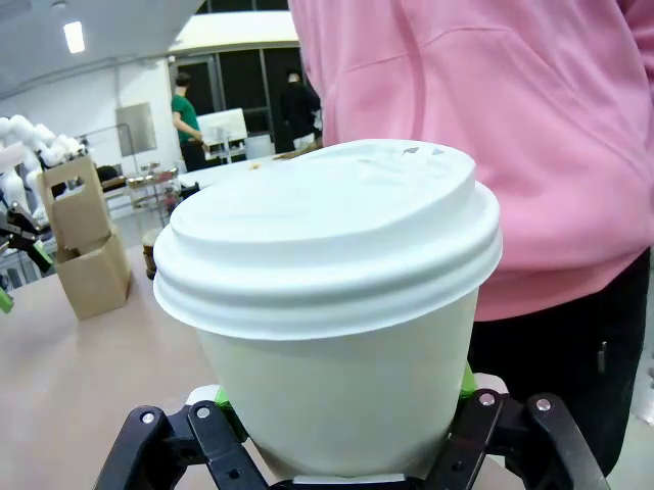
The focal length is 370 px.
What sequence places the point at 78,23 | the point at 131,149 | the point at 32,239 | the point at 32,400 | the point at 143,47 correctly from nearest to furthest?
the point at 32,400 → the point at 32,239 → the point at 78,23 → the point at 143,47 → the point at 131,149

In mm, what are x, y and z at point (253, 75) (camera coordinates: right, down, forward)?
(-1302, -3183, 6049)

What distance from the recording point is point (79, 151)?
172.2 centimetres

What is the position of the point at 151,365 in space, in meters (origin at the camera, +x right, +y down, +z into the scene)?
(-0.184, 0.118, 0.349)

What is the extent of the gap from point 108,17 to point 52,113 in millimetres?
2538

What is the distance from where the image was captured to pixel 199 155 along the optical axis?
4.101 m

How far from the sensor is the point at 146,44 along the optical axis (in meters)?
4.427

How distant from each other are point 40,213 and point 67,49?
2873 mm

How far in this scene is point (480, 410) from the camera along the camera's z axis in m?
0.088

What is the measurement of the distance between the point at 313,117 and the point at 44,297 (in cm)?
405.1

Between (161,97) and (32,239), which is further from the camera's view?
(161,97)

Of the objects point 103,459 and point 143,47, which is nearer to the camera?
point 103,459

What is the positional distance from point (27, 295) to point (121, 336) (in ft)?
1.255

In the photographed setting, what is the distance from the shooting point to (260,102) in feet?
20.475

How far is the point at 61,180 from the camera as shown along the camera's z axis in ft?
1.488

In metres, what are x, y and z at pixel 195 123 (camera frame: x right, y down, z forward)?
(-1.489, -1.480, 3.880)

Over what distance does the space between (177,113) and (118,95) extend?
2.383 m

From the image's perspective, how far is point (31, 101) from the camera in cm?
416.1

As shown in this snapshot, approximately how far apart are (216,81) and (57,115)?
2782 mm

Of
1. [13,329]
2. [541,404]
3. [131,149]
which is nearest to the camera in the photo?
[541,404]

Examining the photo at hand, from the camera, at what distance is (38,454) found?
223 millimetres

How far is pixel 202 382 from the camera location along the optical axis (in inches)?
12.56

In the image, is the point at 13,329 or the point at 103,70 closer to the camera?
the point at 13,329
